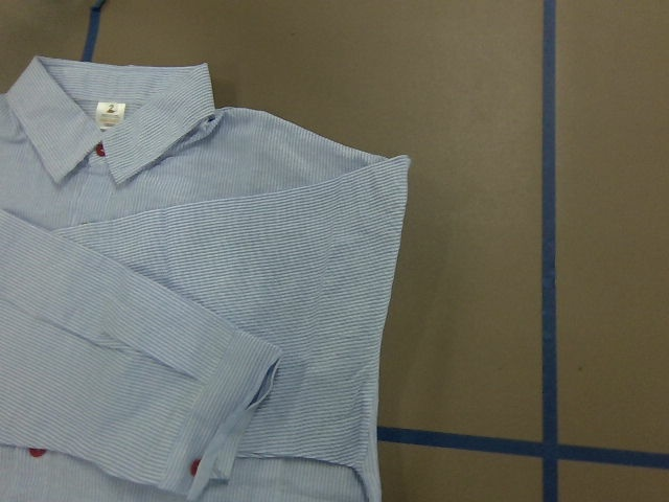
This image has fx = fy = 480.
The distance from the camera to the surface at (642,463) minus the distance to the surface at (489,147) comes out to -6 centimeters.
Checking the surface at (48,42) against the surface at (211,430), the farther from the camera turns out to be the surface at (48,42).
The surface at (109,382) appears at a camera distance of 36 centimeters.
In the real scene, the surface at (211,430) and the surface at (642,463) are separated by 30 centimeters, point to point.
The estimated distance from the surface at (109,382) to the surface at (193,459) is 9 centimeters.
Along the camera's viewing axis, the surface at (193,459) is 34 centimeters out.
